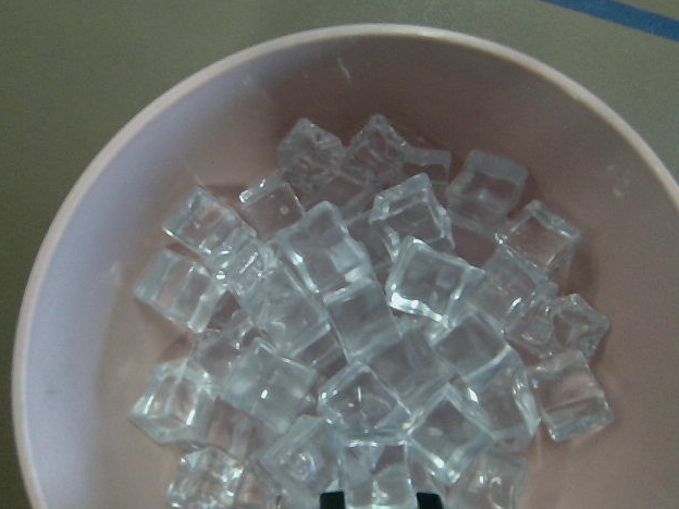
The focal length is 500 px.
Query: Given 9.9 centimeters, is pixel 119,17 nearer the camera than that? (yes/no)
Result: No.
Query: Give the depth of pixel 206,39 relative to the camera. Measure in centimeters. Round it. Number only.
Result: 24
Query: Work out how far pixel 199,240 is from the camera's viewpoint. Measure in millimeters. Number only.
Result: 183
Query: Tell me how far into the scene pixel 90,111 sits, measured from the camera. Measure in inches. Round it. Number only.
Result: 9
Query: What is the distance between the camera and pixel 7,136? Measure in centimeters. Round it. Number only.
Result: 23
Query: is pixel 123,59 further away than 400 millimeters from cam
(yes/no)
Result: No.
